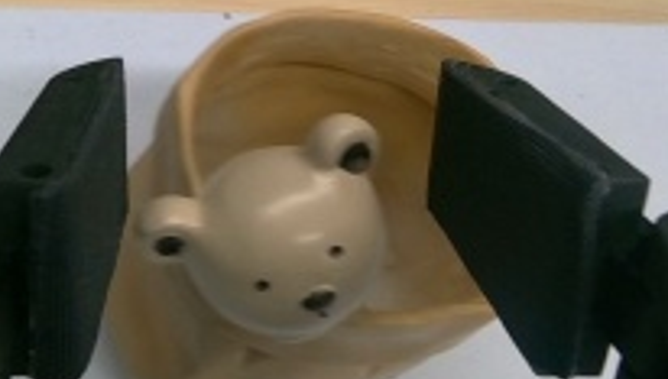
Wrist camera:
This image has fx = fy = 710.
Query: From this vantage point, how far off is the cup at (299, 221)?
a) 9.3 centimetres
b) 5.1 centimetres
Result: a
Query: What is the Euclidean distance between the cup at (299, 221) and the surface at (215, 59)?
a) 7.8 centimetres
b) 14.8 centimetres
c) 4.1 centimetres
d) 28.0 centimetres
Result: c
Query: How far do you reckon the surface at (241, 208) is from the surface at (595, 186)?
a) 1.1 centimetres
b) 2.7 centimetres
c) 1.7 centimetres
d) 4.3 centimetres
Result: d
Query: how far away is the surface at (595, 186) from the camera in this shot
a) 5.5 centimetres
b) 7.9 centimetres
Result: b
